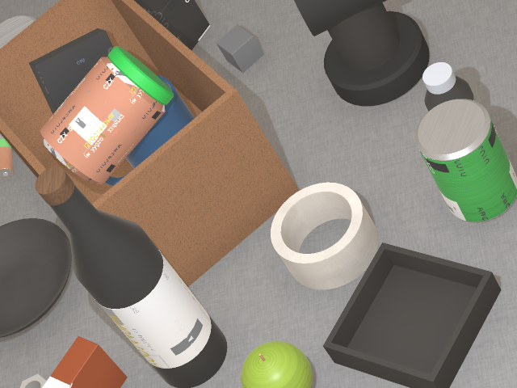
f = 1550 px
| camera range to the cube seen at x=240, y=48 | 5.8 feet |
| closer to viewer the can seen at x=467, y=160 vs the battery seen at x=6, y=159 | the can |
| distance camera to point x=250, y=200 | 5.3 feet |
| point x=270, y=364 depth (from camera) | 4.7 feet |
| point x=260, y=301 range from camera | 5.2 feet |
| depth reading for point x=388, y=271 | 5.0 feet |
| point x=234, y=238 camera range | 5.3 feet |
